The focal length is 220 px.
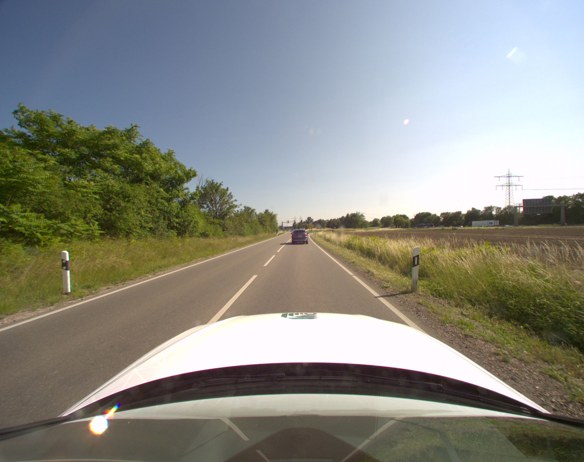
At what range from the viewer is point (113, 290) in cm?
573

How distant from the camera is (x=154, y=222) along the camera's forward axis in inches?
611

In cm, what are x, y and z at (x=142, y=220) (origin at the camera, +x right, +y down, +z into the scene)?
(-899, -53, 1281)

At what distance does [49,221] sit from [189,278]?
6792 millimetres

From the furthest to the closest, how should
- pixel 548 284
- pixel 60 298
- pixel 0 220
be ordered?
pixel 0 220
pixel 60 298
pixel 548 284

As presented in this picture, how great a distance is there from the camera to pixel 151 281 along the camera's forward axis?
269 inches

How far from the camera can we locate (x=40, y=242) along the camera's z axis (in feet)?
28.1

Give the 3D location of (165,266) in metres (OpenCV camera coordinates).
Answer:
(-5.71, 1.61, 9.57)

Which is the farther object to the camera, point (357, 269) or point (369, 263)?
point (369, 263)

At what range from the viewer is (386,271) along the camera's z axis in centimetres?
785

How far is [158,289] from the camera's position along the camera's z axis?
231 inches

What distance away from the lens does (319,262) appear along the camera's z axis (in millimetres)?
10377

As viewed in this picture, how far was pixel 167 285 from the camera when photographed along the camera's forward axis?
6199 mm

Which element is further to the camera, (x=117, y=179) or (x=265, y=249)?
(x=265, y=249)

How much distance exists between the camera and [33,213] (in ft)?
27.4

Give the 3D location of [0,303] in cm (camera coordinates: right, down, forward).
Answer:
(-625, 153, 461)

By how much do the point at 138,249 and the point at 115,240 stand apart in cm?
168

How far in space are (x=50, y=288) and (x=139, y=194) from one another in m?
9.10

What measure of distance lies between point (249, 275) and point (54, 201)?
8215mm

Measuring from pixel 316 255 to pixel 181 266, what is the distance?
7.06 metres

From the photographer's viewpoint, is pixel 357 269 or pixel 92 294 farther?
pixel 357 269

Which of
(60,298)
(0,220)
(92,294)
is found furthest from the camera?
(0,220)

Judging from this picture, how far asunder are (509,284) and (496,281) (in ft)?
2.28
